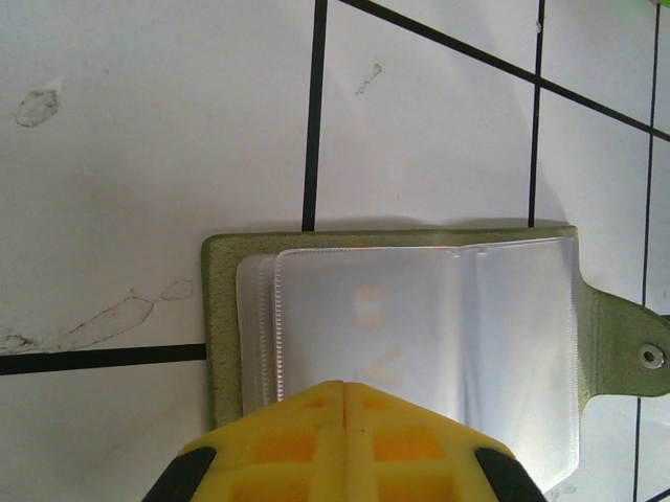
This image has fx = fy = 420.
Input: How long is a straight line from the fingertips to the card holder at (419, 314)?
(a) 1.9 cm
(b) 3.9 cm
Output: b
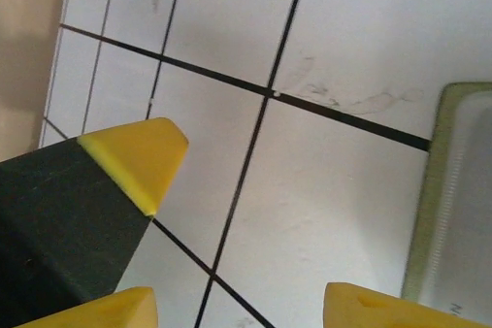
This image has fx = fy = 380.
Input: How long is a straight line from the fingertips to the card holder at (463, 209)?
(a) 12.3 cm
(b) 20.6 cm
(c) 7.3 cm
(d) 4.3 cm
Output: c
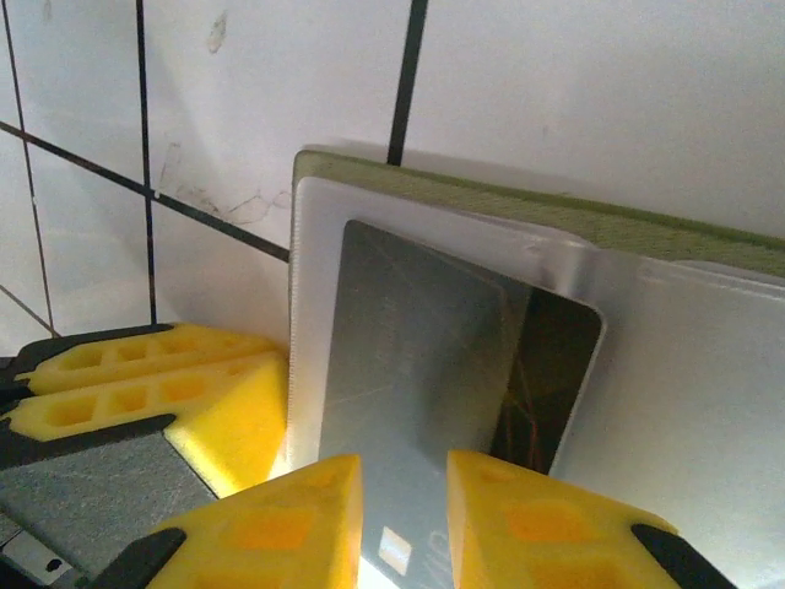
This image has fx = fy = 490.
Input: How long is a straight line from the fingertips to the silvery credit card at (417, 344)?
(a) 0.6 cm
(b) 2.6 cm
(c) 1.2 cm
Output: b
